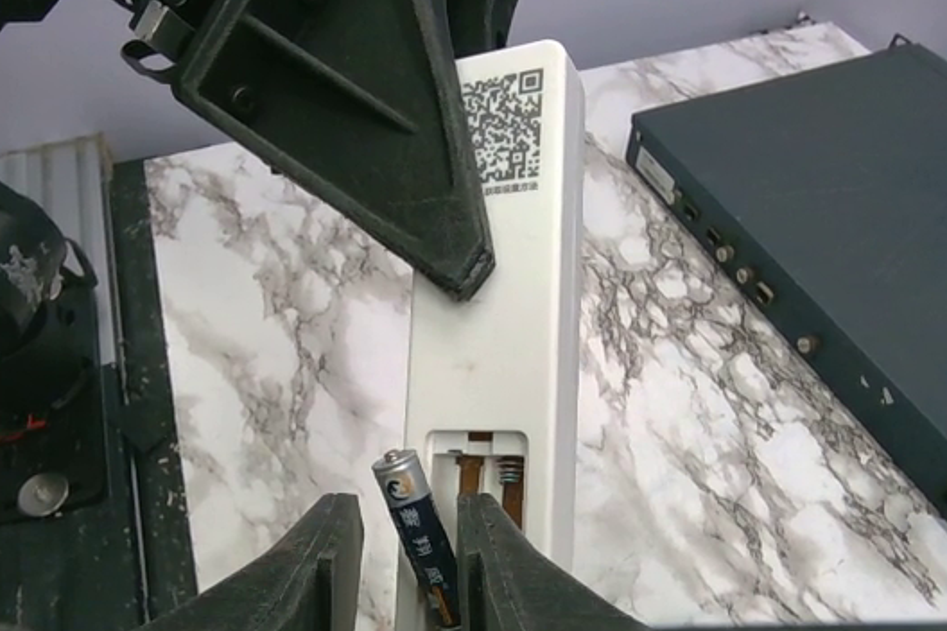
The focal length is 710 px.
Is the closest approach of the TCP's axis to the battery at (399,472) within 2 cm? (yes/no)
Yes.
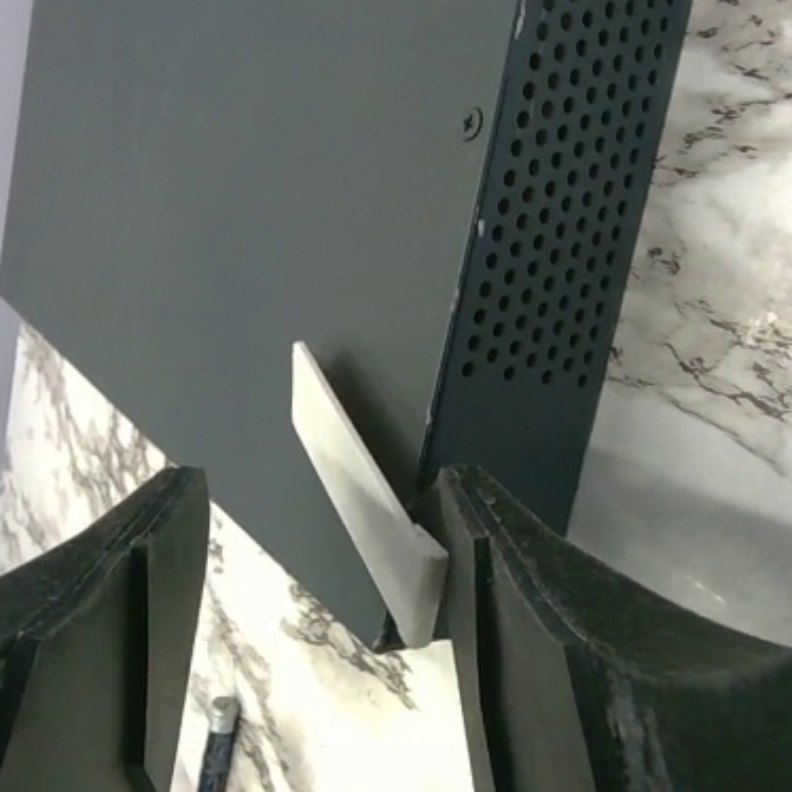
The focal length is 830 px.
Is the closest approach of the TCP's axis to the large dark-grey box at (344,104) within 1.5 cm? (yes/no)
No.
